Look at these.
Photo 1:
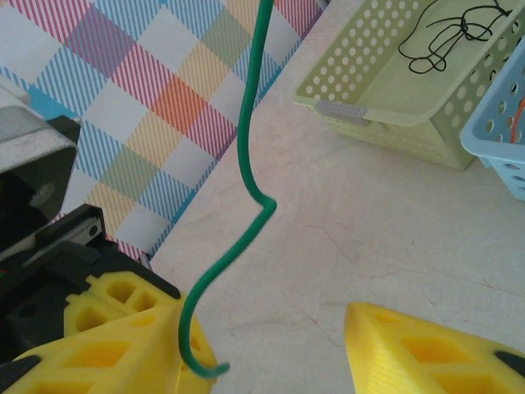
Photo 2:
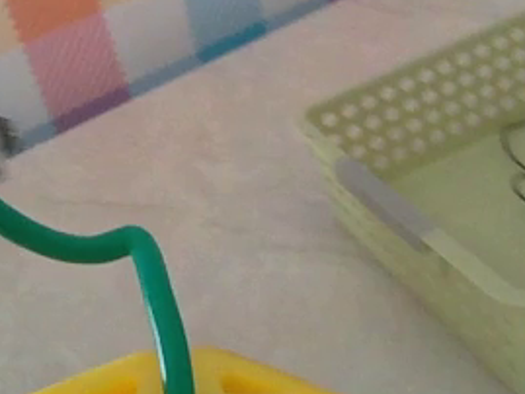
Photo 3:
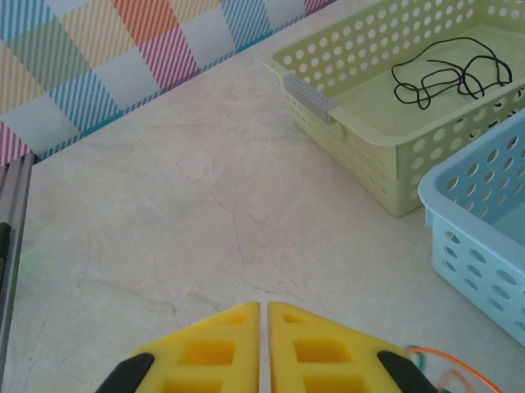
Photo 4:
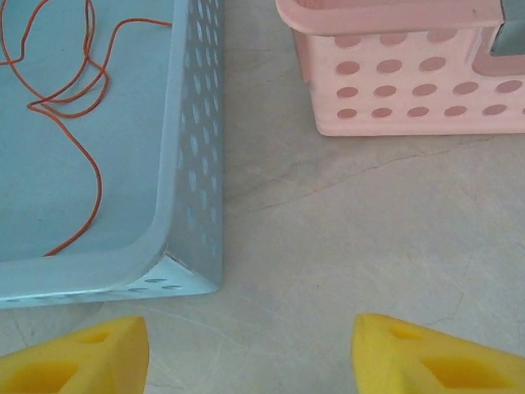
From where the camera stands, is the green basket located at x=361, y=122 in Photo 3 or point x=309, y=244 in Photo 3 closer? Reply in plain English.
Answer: Looks like the green basket located at x=361, y=122 in Photo 3.
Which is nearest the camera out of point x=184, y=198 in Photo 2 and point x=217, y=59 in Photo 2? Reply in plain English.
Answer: Point x=184, y=198 in Photo 2, by the look of it.
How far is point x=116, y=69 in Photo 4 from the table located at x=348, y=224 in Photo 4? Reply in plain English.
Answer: Straight line: 6.8 in.
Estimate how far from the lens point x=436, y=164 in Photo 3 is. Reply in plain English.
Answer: Its depth is about 8.6 in.
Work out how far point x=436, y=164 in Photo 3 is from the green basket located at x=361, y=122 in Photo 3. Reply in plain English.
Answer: The distance is about 2.4 in.
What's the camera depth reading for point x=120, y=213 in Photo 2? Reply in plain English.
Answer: Close to 23.0 in.
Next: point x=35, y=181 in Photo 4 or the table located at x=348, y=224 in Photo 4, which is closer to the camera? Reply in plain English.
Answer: The table located at x=348, y=224 in Photo 4 is closer to the camera.
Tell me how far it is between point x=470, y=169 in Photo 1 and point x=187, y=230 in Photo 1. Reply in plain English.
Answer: Roughly 18.3 in in a straight line.
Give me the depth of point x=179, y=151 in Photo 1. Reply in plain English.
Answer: I'd say 27.1 in.
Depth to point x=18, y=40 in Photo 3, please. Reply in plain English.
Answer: Roughly 19.4 in.
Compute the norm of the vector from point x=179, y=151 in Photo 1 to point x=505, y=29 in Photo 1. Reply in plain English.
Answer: roughly 22.8 in
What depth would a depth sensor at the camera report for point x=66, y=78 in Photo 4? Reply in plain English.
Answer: Its depth is about 9.9 in.
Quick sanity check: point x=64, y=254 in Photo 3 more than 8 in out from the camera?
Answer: Yes.
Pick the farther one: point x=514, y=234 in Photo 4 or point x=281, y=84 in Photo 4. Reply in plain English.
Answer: That would be point x=281, y=84 in Photo 4.
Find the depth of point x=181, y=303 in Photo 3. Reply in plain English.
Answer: About 10.2 in.
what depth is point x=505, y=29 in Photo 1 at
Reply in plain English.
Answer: 8.7 in or so.
